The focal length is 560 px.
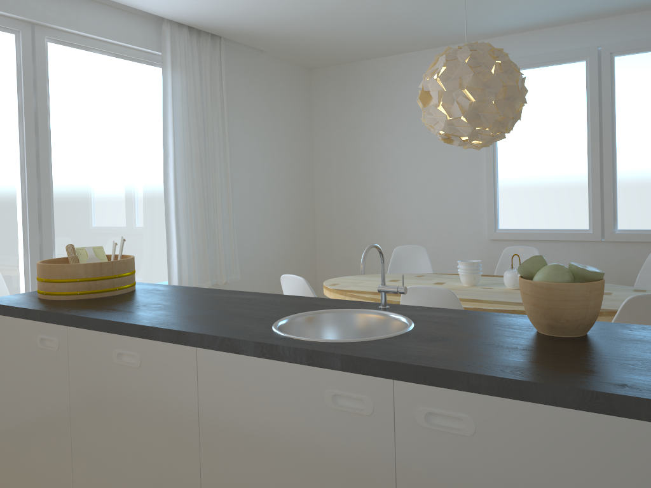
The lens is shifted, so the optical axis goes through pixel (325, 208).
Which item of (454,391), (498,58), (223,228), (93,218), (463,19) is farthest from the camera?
(223,228)

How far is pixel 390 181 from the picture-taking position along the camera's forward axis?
5620 millimetres

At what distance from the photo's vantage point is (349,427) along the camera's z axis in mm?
1301

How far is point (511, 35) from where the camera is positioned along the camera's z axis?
4950 mm

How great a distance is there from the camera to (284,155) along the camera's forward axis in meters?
5.65

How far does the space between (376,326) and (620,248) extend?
3.57m

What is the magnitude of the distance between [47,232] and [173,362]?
2.42m

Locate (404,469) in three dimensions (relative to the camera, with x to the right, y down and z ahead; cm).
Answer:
(17, 57, 123)

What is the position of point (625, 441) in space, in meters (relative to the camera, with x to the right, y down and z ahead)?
(0.53, 0.41, 1.00)

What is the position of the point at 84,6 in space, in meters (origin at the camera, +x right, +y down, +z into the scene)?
(-1.62, -1.35, 3.77)

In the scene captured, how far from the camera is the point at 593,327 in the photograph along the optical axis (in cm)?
149

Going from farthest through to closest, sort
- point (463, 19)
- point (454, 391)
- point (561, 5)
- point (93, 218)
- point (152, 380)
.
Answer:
point (463, 19)
point (561, 5)
point (93, 218)
point (152, 380)
point (454, 391)

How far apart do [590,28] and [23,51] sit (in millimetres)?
4225

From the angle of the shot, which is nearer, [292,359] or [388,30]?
[292,359]

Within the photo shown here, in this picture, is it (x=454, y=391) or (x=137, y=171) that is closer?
(x=454, y=391)

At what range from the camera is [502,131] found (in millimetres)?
3270

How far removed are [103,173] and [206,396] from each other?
2.85 m

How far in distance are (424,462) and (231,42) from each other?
443 centimetres

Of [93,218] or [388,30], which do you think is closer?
[93,218]

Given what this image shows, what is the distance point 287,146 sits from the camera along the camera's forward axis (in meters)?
5.70

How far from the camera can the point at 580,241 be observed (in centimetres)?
471

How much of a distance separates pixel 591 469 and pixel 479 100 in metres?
2.37

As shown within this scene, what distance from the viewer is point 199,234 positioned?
4494mm
